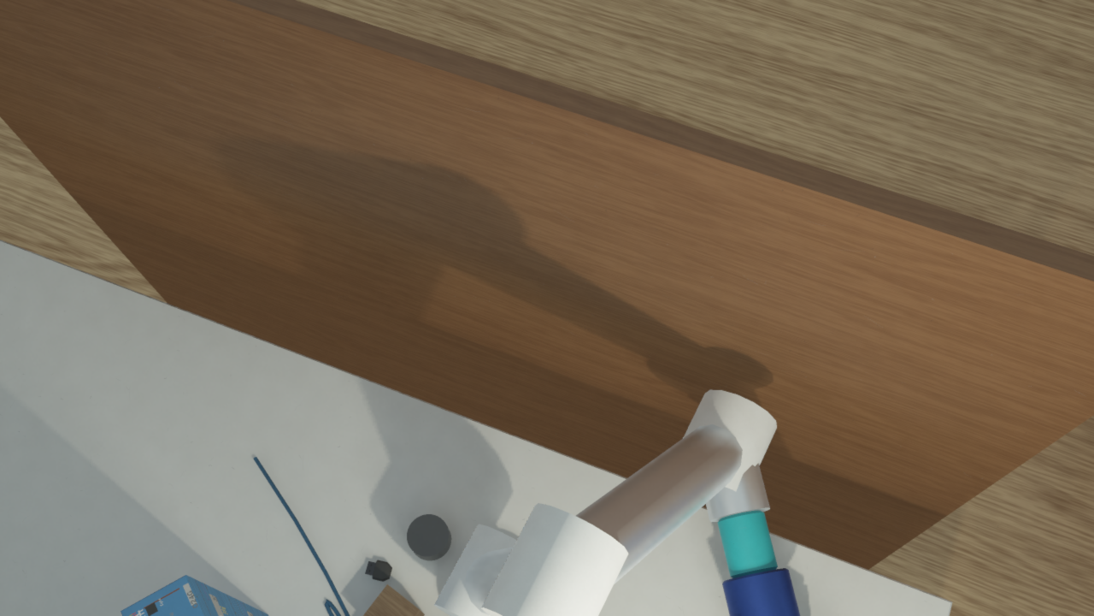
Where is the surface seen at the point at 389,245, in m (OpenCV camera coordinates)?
(-0.183, -0.073, 1.280)

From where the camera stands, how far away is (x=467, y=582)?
103.6 cm

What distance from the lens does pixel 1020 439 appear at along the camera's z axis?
3.570ft

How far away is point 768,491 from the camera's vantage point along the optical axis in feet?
5.188

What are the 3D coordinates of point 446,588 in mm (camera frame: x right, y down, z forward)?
(-96, 269, 1061)

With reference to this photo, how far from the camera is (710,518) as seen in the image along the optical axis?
43.26 inches

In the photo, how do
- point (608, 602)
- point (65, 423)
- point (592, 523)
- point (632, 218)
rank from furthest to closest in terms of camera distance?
point (65, 423)
point (608, 602)
point (632, 218)
point (592, 523)

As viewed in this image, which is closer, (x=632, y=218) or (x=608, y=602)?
(x=632, y=218)

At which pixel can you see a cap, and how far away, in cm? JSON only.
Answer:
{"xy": [429, 537], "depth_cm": 119.3}

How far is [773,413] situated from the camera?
50.78 inches

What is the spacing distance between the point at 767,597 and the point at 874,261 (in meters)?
0.353

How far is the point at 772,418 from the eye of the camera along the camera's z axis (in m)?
1.110

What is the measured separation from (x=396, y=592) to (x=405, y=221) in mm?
393

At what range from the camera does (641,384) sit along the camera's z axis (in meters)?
1.378

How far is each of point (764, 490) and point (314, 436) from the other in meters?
0.514

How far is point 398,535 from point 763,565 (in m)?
0.405

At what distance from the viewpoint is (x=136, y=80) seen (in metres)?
1.136

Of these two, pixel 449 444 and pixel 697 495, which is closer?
pixel 697 495
